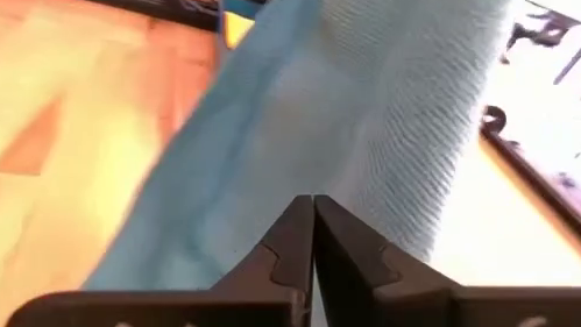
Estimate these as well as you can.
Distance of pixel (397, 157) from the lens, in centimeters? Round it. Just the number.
12
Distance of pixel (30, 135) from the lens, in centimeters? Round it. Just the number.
30
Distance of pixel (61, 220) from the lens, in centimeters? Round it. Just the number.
25
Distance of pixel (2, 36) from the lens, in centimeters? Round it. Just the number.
38
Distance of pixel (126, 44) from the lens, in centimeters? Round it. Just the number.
46
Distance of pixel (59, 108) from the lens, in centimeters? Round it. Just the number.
33
